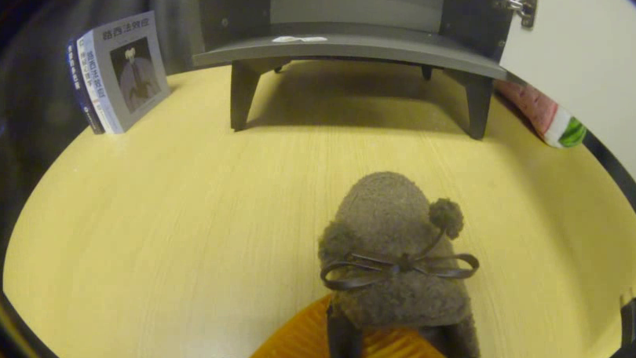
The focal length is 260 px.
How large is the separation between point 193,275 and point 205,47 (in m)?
0.262

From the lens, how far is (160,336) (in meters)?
0.140

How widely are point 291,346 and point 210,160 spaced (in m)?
0.258

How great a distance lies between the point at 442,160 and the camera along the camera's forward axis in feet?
0.900

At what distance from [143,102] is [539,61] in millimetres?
612

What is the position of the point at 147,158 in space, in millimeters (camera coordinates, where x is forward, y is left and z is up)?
(310, 246, 40)

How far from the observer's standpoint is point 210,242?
0.683 ft

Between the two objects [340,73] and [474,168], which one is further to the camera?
[340,73]

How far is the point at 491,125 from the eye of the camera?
1.138 feet

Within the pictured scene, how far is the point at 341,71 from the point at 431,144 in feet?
0.985

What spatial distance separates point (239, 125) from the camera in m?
0.332

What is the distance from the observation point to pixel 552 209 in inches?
8.26

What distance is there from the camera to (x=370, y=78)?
0.456 metres

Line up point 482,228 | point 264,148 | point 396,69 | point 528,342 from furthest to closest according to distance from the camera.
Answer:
point 396,69
point 264,148
point 482,228
point 528,342

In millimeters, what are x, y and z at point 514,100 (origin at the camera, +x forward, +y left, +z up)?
(388, -389, 199)

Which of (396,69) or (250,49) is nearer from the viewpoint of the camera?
(250,49)

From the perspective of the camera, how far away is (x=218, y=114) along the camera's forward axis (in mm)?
378
